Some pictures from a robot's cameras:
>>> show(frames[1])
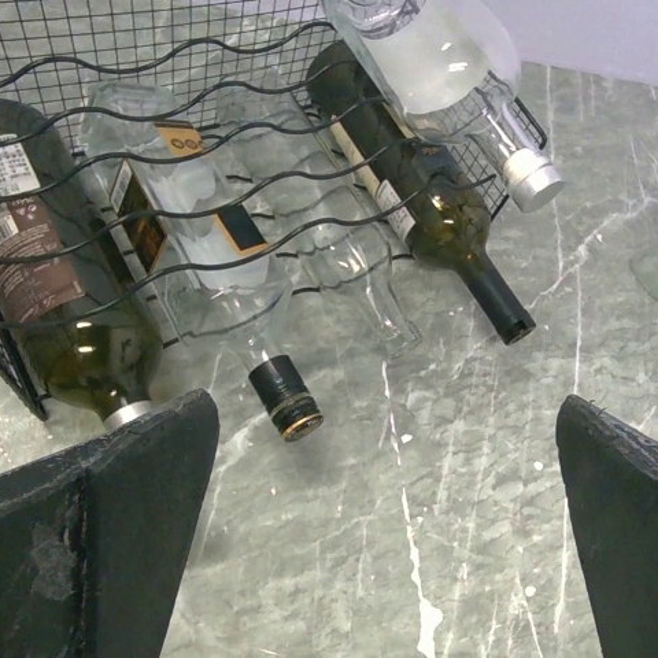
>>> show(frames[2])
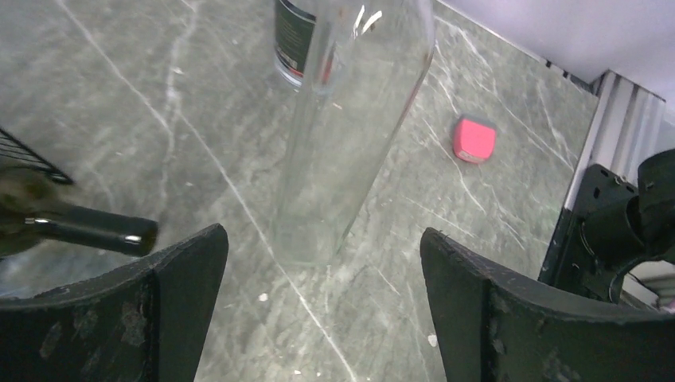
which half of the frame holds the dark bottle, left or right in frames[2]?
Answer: left
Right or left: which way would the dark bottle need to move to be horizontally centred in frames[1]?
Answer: left
